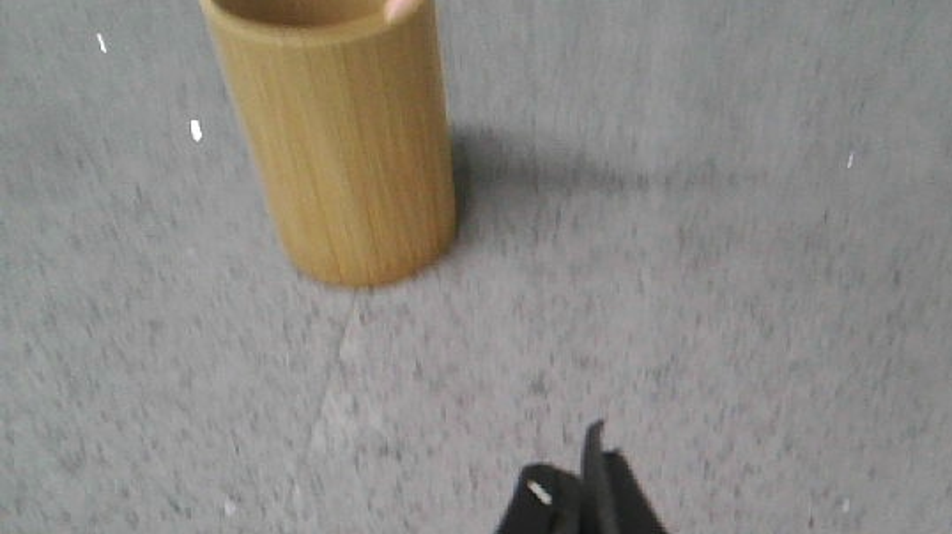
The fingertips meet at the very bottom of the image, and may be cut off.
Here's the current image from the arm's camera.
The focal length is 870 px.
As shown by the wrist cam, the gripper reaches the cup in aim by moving up.
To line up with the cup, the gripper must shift left.
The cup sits 0.302 meters from the camera.
